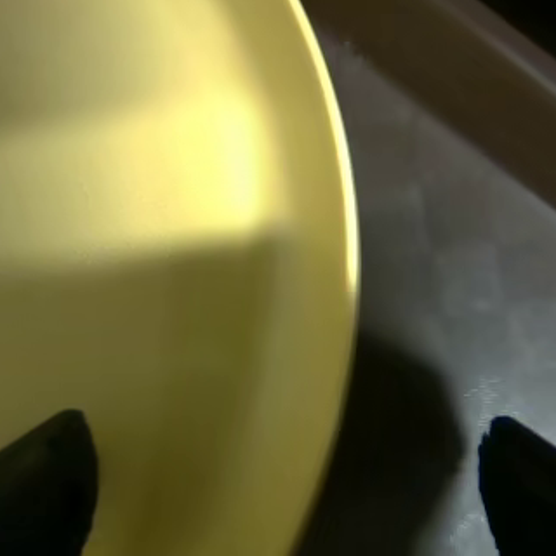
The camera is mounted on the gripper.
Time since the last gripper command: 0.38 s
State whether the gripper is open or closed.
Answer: The gripper is open, with its two fingers spread apart.
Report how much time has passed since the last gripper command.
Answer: It has been 0.38 s since the last gripper command.
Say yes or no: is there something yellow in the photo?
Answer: Yes, there is.
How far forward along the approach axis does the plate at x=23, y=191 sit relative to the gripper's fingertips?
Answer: 25 mm
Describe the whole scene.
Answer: A smooth, glossy yellow dish with a curved rim fills the left side of the view, with light reflecting off it. It casts a dark shadow on a grey surface, and a brown edge runs across the upper right corner. Two dark gripper fingertips show at the lower left and lower right.
